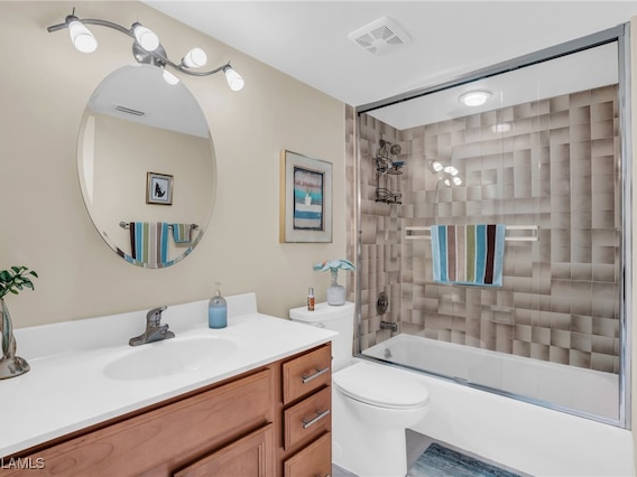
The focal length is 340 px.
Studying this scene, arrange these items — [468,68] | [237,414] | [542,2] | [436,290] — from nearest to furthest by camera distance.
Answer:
[237,414] < [542,2] < [468,68] < [436,290]

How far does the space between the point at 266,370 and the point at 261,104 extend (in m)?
1.46

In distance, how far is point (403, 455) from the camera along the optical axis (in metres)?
1.80

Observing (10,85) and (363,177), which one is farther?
(363,177)

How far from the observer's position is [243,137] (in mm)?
1865

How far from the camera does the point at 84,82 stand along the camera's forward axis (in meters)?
1.32

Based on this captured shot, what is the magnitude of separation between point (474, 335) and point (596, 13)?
6.47 ft

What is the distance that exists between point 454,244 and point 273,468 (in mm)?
1709

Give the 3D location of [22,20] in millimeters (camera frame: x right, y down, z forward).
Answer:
(-1014, -750, 1197)

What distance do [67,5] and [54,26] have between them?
0.38 ft

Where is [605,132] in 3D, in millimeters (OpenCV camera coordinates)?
(1735, -642, 2023)

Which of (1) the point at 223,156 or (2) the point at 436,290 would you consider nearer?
(1) the point at 223,156

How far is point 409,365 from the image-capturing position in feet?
7.92

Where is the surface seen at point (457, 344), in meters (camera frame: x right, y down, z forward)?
(1.01, 0.77, 2.46)

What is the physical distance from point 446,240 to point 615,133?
108 centimetres

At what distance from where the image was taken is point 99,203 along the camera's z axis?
1.33 m

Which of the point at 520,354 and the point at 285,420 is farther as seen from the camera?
the point at 520,354

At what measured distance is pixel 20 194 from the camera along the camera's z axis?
46.5 inches

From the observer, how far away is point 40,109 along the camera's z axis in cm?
122

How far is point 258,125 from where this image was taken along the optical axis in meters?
1.94

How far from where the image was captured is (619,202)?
5.55 ft

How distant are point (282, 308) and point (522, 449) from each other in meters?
1.50

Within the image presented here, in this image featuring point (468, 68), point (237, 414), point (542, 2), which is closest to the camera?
point (237, 414)
